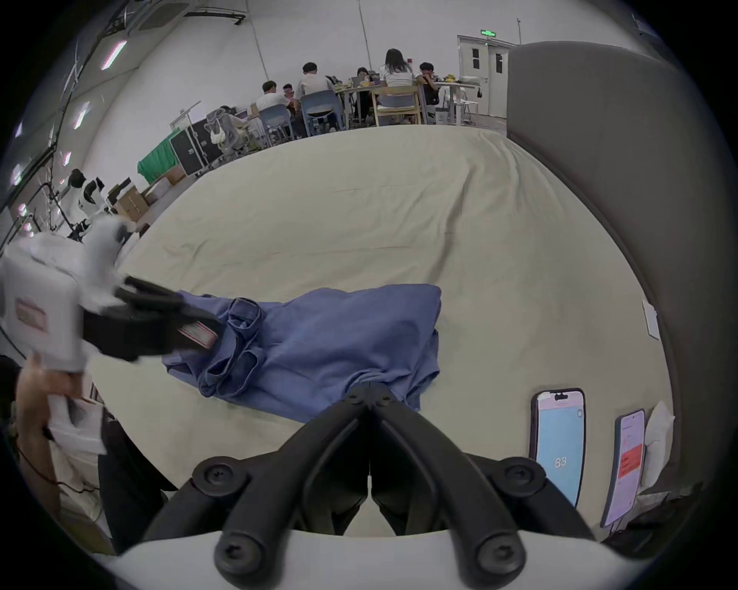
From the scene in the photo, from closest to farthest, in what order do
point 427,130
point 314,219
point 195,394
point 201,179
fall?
point 195,394
point 314,219
point 427,130
point 201,179

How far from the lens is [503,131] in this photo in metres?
2.695

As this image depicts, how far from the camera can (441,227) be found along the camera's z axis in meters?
0.363

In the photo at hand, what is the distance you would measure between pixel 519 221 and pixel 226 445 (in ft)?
1.984

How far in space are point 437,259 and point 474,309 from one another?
0.097 m

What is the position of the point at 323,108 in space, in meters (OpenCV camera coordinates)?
(-0.591, -2.418, 2.104)

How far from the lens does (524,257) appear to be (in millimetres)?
298

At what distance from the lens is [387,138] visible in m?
0.757

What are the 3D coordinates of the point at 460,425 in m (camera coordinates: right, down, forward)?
(0.094, 0.133, 0.186)

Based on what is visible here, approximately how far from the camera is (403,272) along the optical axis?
314 mm

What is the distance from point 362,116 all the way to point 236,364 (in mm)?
4395

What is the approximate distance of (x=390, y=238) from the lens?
0.362m

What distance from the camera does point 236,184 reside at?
726 millimetres

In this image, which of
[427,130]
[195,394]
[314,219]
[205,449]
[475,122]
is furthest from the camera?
[475,122]

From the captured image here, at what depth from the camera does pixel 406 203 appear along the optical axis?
1.380ft

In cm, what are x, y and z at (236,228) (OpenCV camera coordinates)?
(-34.1, -17.2, 48.1)

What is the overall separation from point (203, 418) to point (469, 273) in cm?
43.5

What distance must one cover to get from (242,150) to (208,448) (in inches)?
174.30

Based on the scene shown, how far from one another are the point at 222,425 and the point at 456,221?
0.491m

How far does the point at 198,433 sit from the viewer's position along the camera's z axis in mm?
201

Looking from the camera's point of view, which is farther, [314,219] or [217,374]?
[314,219]

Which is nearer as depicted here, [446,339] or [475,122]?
[446,339]

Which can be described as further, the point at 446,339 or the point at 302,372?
the point at 446,339
